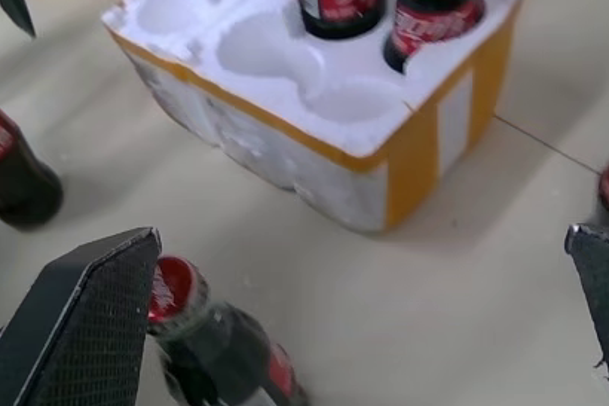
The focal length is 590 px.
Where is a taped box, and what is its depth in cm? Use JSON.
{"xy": [346, 131], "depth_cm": 32.8}
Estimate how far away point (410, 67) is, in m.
0.345
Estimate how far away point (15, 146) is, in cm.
41.5
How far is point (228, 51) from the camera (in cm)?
39.7
